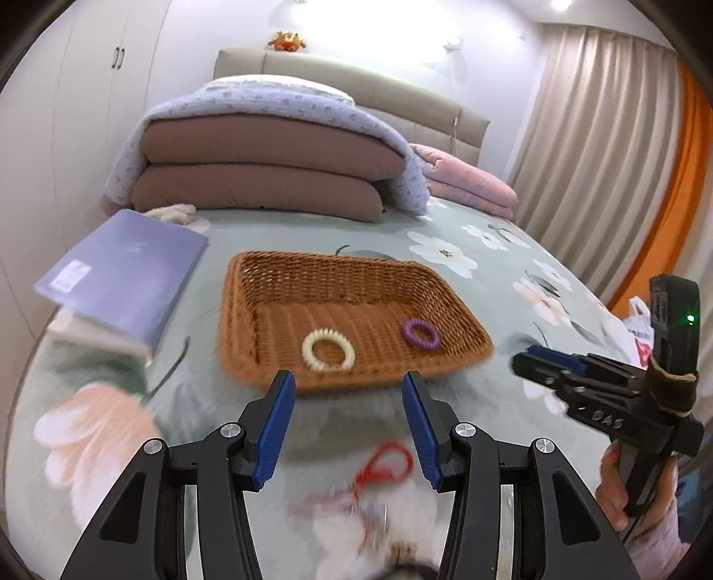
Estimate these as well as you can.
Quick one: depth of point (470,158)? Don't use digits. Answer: One thousand six hundred eighty millimetres.
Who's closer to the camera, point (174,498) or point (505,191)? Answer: Point (174,498).
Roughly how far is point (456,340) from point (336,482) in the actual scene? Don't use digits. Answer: Two hundred twenty-three millimetres.
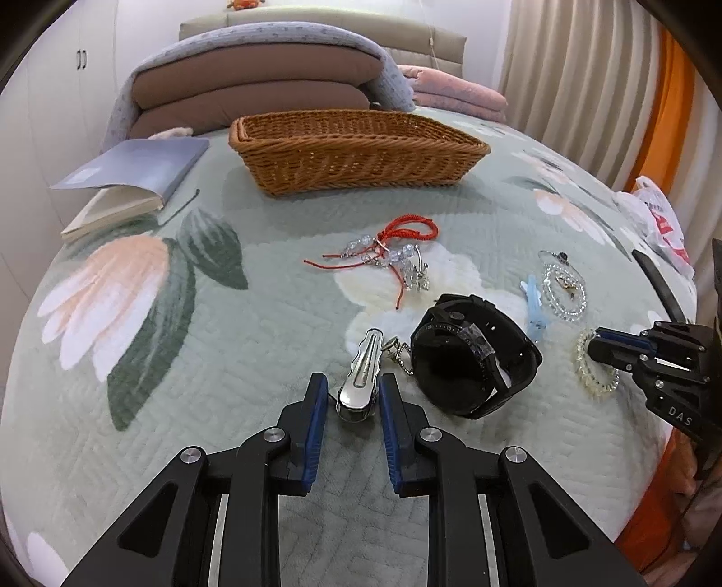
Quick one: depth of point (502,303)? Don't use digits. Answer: One hundred eighty millimetres.
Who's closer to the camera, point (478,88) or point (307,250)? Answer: Point (307,250).
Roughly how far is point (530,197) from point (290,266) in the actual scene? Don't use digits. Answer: Three hundred seventy-three millimetres.
